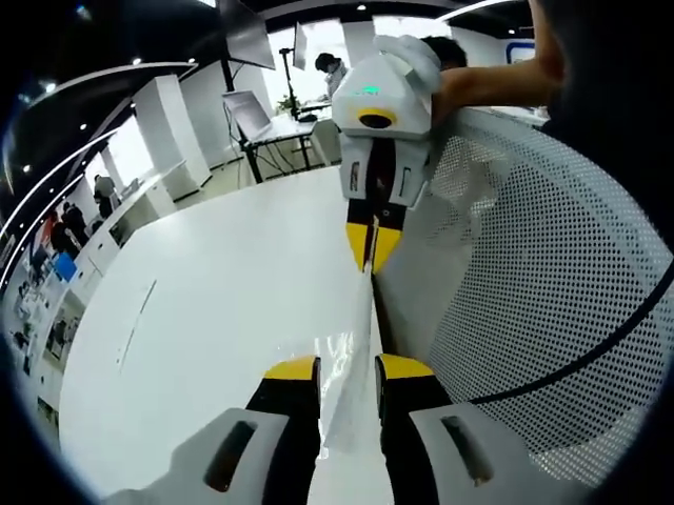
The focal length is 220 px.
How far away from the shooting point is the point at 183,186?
10.978 feet

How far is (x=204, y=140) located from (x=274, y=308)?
514.4cm

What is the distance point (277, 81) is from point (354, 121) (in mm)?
4601

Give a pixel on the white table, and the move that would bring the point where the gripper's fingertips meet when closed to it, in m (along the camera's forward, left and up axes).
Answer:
(221, 305), offset (0.246, 0.228, -0.050)

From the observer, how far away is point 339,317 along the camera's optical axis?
319 millimetres

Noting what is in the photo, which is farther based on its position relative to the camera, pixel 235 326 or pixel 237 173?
pixel 237 173

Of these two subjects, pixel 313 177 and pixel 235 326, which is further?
pixel 313 177

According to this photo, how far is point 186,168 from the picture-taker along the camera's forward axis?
124.55 inches

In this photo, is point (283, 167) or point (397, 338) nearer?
point (397, 338)

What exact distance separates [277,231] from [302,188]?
0.707ft

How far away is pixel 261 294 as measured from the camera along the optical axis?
0.378 m

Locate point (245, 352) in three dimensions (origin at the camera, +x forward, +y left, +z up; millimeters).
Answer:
(293, 149, -153)

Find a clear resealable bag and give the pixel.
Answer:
(357, 326)

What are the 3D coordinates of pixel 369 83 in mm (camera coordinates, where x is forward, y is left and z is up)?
(106, -16, 103)

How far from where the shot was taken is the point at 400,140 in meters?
0.162

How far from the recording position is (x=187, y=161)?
3.184 m

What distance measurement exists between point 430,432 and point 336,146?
260.7 centimetres

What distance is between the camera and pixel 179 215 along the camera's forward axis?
2.574ft

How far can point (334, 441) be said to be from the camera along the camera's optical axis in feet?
0.611
